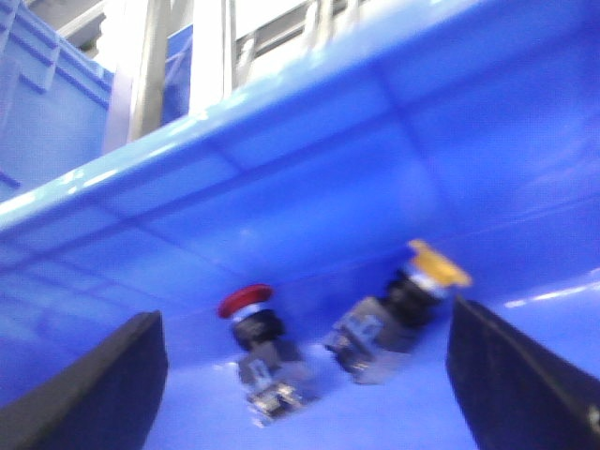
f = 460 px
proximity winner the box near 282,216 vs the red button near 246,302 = box
